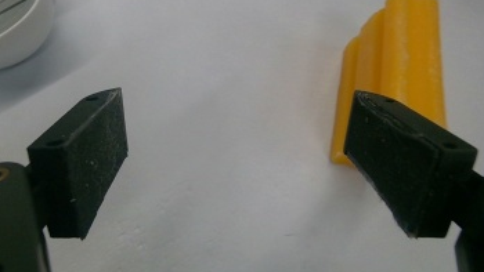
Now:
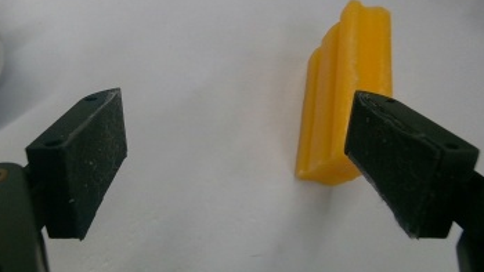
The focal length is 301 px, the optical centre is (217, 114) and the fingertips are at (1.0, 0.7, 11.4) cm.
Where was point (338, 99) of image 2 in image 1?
[385, 78]
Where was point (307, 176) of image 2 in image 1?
[344, 159]
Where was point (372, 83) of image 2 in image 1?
[422, 63]
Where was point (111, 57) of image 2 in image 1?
[150, 32]
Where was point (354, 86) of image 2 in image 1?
[405, 64]
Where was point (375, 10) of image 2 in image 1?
out of view
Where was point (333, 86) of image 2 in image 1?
[379, 67]
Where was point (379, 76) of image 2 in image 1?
[429, 57]
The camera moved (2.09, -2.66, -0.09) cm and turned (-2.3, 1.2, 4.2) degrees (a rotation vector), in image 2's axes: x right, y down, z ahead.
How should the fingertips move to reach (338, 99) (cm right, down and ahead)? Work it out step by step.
Same point in image 1: (385, 78)
Lens distortion: small
With the camera's turn undone = (385, 78) rotated by (2.3, -1.2, -4.2) degrees = (374, 54)
Disparity in y = 54 - 99 = -45 px
Pixels from centre = 54 - 114 = -60 px
Depth = (focal length * move down - pixels from centre * move ahead) / disparity = (301 * (-2.66) - (-60) * (-0.09)) / (-45) = (-800.66 - 5.4) / (-45) = -806.06 / (-45) = 17.9 cm
Right of the camera = (x - centre x) * depth / focal length = (338 - 217) * 17.9 / 301 = 7.2 cm
Down from the camera = (y - centre y) * depth / focal length = (99 - 114) * 17.9 / 301 = -0.9 cm
Offset = (right, down, depth) - fingertips = (7.2, -0.9, 17.9) - (1.0, 0.7, 11.4) = (6.2, -1.6, 6.5) cm
Would the fingertips close on that exact spot? no
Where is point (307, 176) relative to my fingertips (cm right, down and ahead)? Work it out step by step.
Same point in image 1: (344, 159)
Lens distortion: small
With the camera's turn undone = (344, 159) rotated by (2.3, -1.2, -4.2) degrees = (339, 137)
Disparity in y = 137 - 176 = -39 px
Pixels from centre = 137 - 114 = 23 px
Depth = (focal length * move down - pixels from centre * move ahead) / disparity = (301 * (-2.66) - 23 * (-0.09)) / (-39) = (-800.66 - (-2.07)) / (-39) = -798.59 / (-39) = 20.5 cm
Right of the camera = (x - centre x) * depth / focal length = (307 - 217) * 20.5 / 301 = 6.1 cm
Down from the camera = (y - centre y) * depth / focal length = (176 - 114) * 20.5 / 301 = 4.2 cm
Offset = (right, down, depth) - fingertips = (6.1, 4.2, 20.5) - (1.0, 0.7, 11.4) = (5.1, 3.5, 9.1) cm
Would the fingertips close on that exact spot? no
